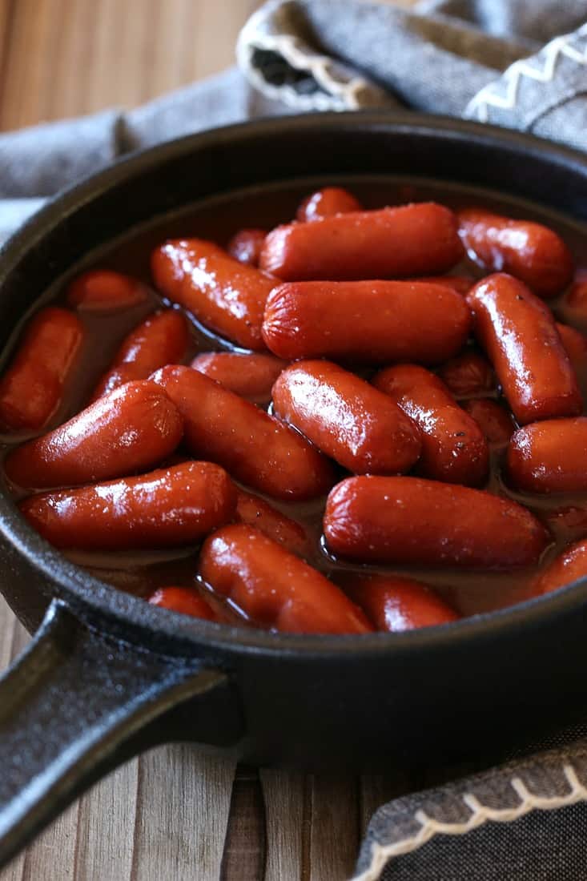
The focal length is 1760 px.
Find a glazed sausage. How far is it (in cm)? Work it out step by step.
Pixel: (429, 524)
Opposite edges: (325, 513), (548, 538)
Size in the image = sqrt((548 - 325)^2 + (538 - 513)^2) = 224 px
Actual size: about 5.0 cm
Distance = focal length * actual size / size in the image = 1760 * 5.0 / 224 = 39.3 cm
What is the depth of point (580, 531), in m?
0.409
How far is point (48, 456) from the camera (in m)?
0.416
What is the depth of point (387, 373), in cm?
43.0
